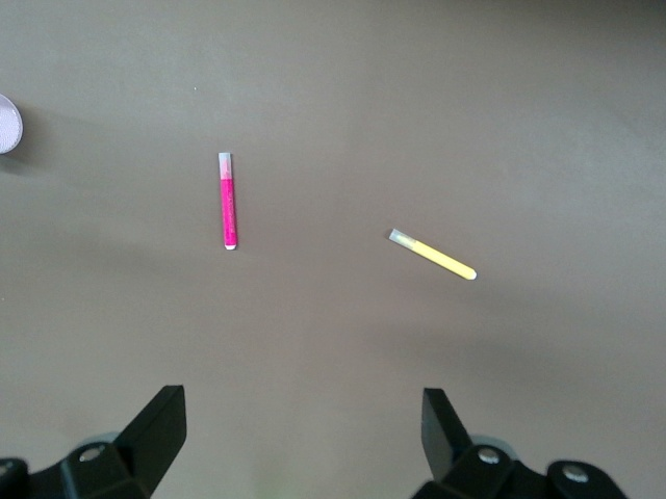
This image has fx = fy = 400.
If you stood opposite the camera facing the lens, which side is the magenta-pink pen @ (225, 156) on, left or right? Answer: right
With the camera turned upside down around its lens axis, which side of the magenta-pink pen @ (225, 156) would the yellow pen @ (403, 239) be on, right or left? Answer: left
